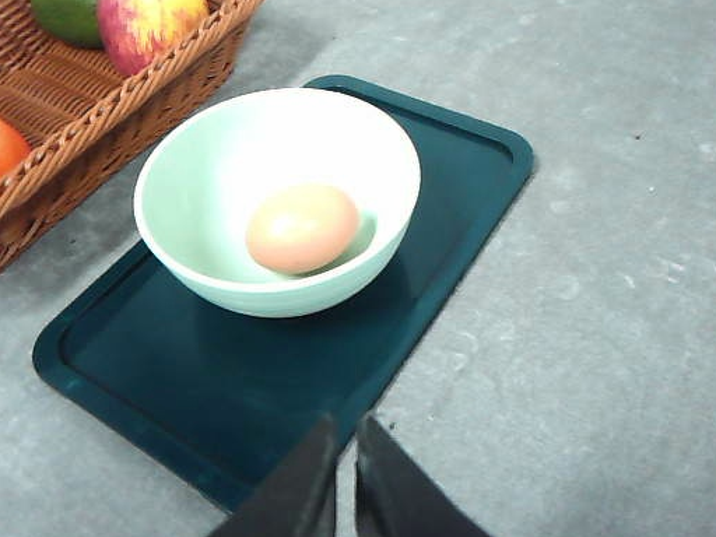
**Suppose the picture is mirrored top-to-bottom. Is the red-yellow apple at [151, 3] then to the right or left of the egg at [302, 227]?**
left

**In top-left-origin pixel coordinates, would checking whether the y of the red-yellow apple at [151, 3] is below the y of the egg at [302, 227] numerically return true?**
yes

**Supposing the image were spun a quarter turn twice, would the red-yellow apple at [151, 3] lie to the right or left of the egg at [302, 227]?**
right

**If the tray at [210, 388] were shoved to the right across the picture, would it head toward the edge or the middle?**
the middle

